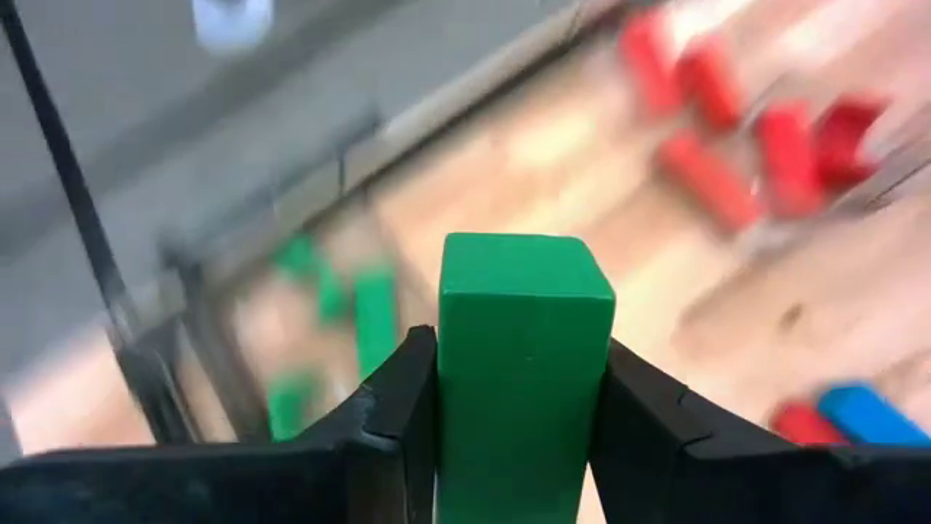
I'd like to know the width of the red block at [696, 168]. approx. 0.034 m
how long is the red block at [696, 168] approx. 0.088 m
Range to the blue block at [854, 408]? approx. 0.293 m
